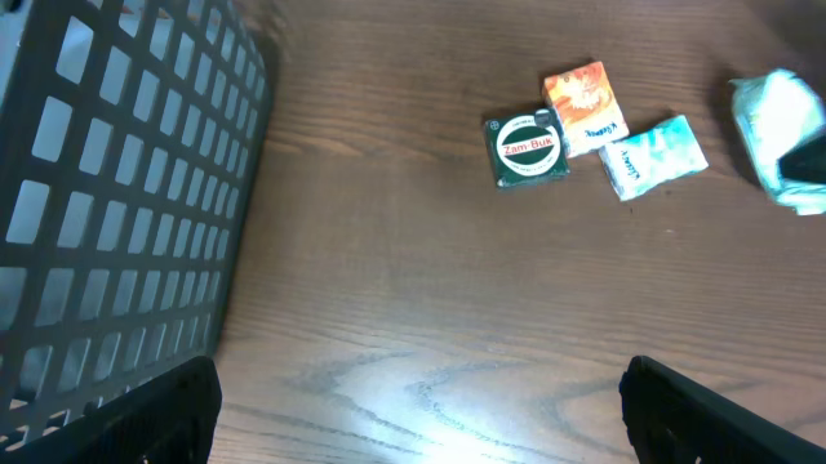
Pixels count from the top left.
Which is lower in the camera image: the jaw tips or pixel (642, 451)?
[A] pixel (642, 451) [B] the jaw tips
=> [A] pixel (642, 451)
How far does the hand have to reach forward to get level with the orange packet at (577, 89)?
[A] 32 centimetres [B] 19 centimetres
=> [A] 32 centimetres
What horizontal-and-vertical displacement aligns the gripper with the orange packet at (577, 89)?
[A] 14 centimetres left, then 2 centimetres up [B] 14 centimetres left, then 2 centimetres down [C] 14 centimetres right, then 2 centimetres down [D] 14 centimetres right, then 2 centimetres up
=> [D] 14 centimetres right, then 2 centimetres up
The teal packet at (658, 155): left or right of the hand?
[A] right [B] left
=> [A] right
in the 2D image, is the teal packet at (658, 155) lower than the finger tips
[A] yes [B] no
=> [B] no
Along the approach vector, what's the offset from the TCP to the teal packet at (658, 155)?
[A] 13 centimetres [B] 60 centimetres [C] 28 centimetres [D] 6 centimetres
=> [C] 28 centimetres
